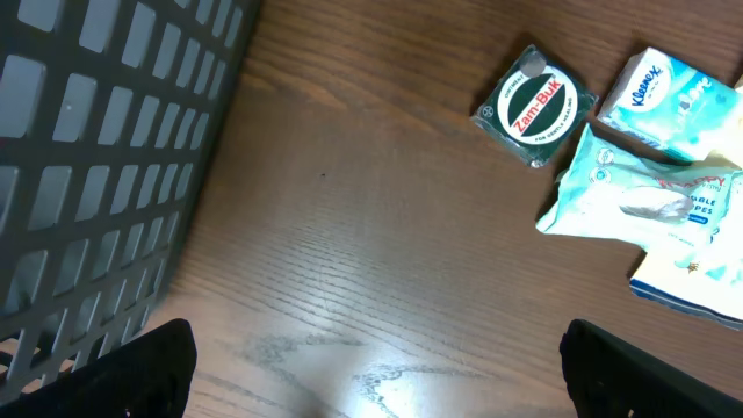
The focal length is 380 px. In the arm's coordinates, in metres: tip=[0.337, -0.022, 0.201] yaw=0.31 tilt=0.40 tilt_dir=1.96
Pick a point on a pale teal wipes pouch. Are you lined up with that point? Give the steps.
Pale teal wipes pouch: pixel (648, 203)
Going straight down, the gripper lands at: (382, 235)
Gap right in the image ≈ 0.183 m
Gap up in the image ≈ 0.028 m
Image right, in the arm's axes = (cos(yaw), sin(yaw)) = (cos(0.31), sin(0.31)) = (0.952, 0.305)
Image up, in the arm's axes = (-sin(yaw), cos(yaw)) = (-0.305, 0.952)
Move = gap right × image right + gap up × image up = 0.183 × (0.952, 0.305) + 0.028 × (-0.305, 0.952) = (0.166, 0.082) m
New position = tip + move = (0.337, -0.022) + (0.166, 0.082) = (0.503, 0.060) m
Length of the move = √(0.166² + 0.082²) = 0.185 m
Lined up (within 0.02 m)? 0.185 ≥ 0.02, so no
